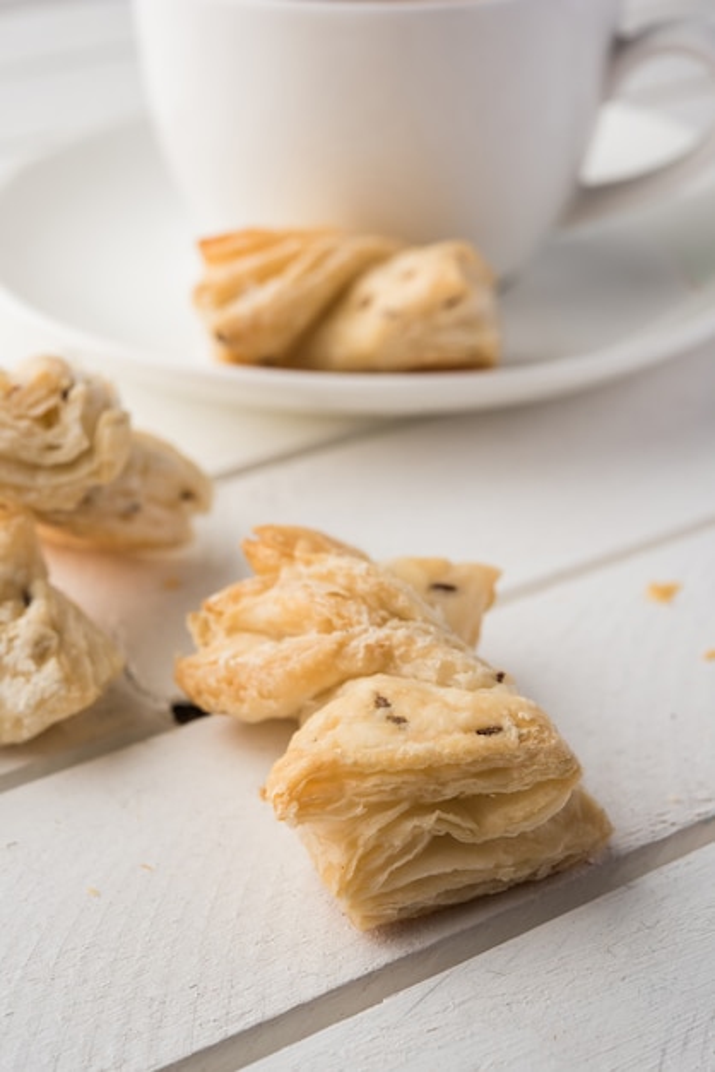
### What's the 3D distance the golden brown pastry at 390,728 to point 466,721 (metres)? Digits only.
0.010

### Looking at this photo, what's the depth of the golden brown pastry at 390,728 (metres)? Digits only.
0.273

### Can you tell how far point 14,483 is from the camera (metres)? Digits only.
0.318

### I want to know how far point 183,915 is from the camera. (in metres) Digits only.
0.275

### I want to know how far point 303,881 is from the camera. (in metres) Digits only.
0.281

### What depth does the camera see point 466,721 at (metres)? Digits only.
0.273

